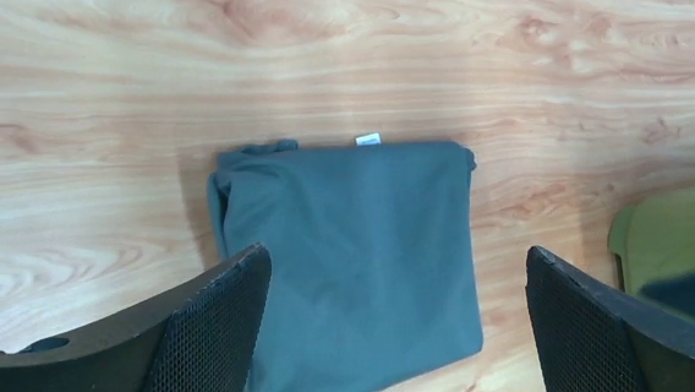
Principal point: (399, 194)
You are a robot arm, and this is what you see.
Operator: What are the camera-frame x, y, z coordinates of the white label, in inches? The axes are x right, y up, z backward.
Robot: [-0.9, 1.8, -15.9]
